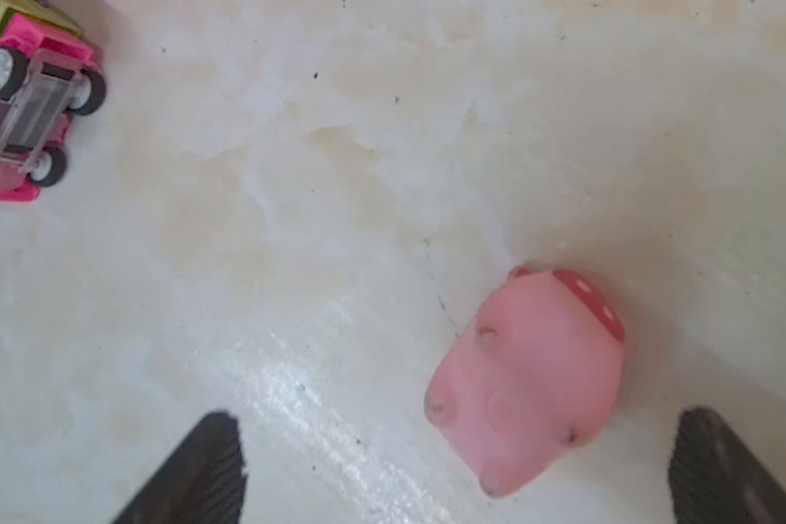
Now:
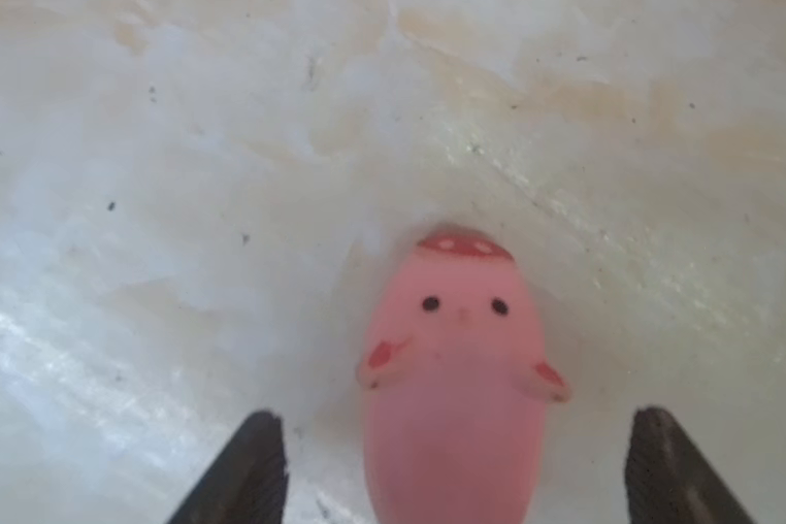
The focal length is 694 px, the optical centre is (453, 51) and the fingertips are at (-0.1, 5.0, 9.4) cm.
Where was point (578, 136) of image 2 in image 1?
[647, 27]
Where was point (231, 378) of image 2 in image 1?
[382, 197]
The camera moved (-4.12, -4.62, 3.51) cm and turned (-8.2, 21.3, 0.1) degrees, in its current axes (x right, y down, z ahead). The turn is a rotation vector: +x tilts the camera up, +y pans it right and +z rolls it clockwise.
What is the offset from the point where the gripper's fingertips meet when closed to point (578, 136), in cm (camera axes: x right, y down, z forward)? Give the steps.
Match in image 1: (647, 27)
Lens distortion: small
Corrected for the turn = (647, 27) rotated by (8.2, -21.3, -0.1) degrees = (384, -72)
Disparity in y = -72 - 136 = -208 px
Pixels from centre = -72 - 51 = -123 px
Depth = (focal length * move down - pixels from centre * move ahead) / disparity = (694 * (-4.62) - (-123) * 3.51) / (-208) = (-3206.28 - (-431.73)) / (-208) = -2774.55 / (-208) = 13.3 cm
Right of the camera = (x - centre x) * depth / focal length = (578 - 453) * 13.3 / 694 = 2.4 cm
Down from the camera = (y - centre y) * depth / focal length = (136 - 51) * 13.3 / 694 = 1.6 cm
From the fingertips = (right, down, depth) - fingertips = (2.4, 1.6, 13.3) - (-0.1, 5.0, 9.4) = (2.5, -3.4, 3.9) cm
Between the fingers? no
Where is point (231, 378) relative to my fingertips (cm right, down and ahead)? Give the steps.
Match in image 1: (382, 197)
Lens distortion: small
Corrected for the turn = (382, 197) rotated by (8.2, -21.3, -0.1) degrees = (102, 106)
Disparity in y = 106 - 378 = -272 px
Pixels from centre = 106 - 51 = 55 px
Depth = (focal length * move down - pixels from centre * move ahead) / disparity = (694 * (-4.62) - 55 * 3.51) / (-272) = (-3206.28 - 193.05) / (-272) = -3399.33 / (-272) = 12.5 cm
Right of the camera: about -4.0 cm
Down from the camera: about 5.5 cm
From the fingertips = (right, down, depth) - fingertips = (-4.0, 5.5, 12.5) - (-0.1, 5.0, 9.4) = (-3.9, 0.5, 3.1) cm
Between the fingers? no
